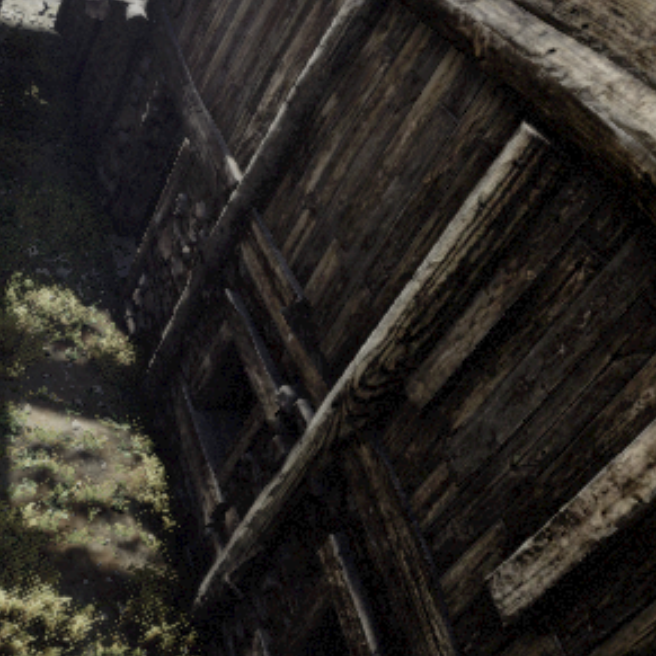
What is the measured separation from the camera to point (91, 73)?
11629 millimetres

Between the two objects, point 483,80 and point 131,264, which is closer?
point 483,80

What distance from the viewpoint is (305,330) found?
18.4ft

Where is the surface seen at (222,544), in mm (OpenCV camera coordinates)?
(-899, 1777, 5992)

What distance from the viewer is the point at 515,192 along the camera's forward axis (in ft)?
13.0

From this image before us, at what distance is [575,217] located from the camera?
3745mm

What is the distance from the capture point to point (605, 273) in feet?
11.7

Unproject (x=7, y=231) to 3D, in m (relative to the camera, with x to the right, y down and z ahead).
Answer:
(-4.06, -1.24, 8.70)

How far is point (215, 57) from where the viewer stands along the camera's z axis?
761 centimetres

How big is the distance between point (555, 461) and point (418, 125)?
7.67 feet

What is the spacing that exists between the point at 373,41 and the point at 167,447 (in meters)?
4.24

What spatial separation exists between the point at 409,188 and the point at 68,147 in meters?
7.61

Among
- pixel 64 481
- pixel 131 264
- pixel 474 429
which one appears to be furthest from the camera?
pixel 131 264

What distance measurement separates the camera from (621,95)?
11.7 feet

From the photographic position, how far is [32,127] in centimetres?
1052

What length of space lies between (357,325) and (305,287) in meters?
0.74

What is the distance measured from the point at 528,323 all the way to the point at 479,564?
129 centimetres

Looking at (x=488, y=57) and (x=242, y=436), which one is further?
(x=242, y=436)

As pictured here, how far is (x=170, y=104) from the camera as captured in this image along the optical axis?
342 inches

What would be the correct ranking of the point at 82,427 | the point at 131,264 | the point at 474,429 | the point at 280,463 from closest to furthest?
1. the point at 474,429
2. the point at 280,463
3. the point at 82,427
4. the point at 131,264

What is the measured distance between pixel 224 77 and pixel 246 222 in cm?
202

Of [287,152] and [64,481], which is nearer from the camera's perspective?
[287,152]

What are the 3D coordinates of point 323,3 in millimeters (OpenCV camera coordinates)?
(-55, -2770, 6040)
